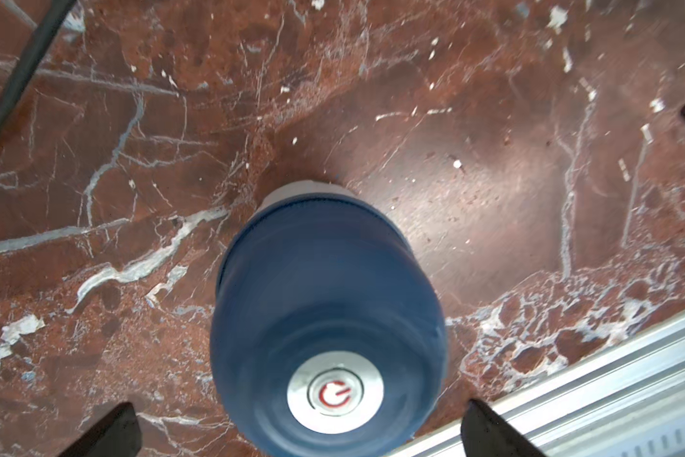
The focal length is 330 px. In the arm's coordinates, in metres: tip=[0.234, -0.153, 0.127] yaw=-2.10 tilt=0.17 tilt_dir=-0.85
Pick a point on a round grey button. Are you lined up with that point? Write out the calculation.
Round grey button: at (333, 393)
Spot straight below the gripper: (295, 406)
Offset right in the image ≈ 0.012 m
Offset up in the image ≈ 0.003 m
Image right, in the arm's axes = (cos(yaw), sin(yaw)) = (cos(-2.10), sin(-2.10)) = (-0.505, -0.863)
Image up, in the arm's axes = (-sin(yaw), cos(yaw)) = (0.863, -0.505)
Move = offset right * image right + offset up * image up = 0.012 * (-0.505, -0.863) + 0.003 * (0.863, -0.505) = (-0.003, -0.012) m
Target = tip + move = (0.234, -0.153) + (-0.003, -0.012) = (0.231, -0.165) m
Distance to move = sqrt((-0.003)^2 + (-0.012)^2) = 0.012 m
Lined up (within 0.02 m)? 0.012 < 0.02, so yes
